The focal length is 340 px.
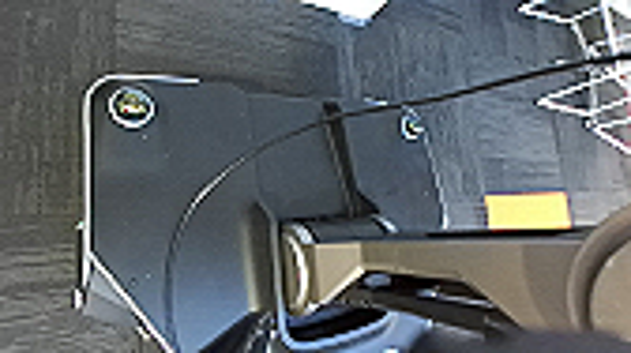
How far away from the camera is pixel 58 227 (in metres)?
0.625

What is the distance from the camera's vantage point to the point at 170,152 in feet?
1.557

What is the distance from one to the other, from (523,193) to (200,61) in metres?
1.345

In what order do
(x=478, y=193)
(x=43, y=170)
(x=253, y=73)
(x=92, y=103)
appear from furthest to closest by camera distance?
(x=478, y=193) → (x=253, y=73) → (x=43, y=170) → (x=92, y=103)

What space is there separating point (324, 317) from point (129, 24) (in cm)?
73.7

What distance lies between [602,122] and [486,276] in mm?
2302

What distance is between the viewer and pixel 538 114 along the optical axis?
1.568 m

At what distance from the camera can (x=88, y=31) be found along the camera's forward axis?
0.695 meters

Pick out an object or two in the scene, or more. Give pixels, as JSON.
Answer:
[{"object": "white wire rack", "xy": [610, 43]}]

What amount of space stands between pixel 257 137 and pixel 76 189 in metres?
0.372

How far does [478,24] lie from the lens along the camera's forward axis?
57.04 inches

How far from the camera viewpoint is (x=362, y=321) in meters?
0.549

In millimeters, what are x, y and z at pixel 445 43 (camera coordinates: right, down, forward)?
(522, -556, 1307)

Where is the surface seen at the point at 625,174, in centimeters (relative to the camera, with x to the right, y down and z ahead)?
(183.1, -6.5, 194.5)

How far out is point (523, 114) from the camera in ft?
4.918

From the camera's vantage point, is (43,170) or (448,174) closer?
(43,170)

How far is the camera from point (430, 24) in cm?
127.8

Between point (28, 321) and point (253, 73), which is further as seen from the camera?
point (253, 73)
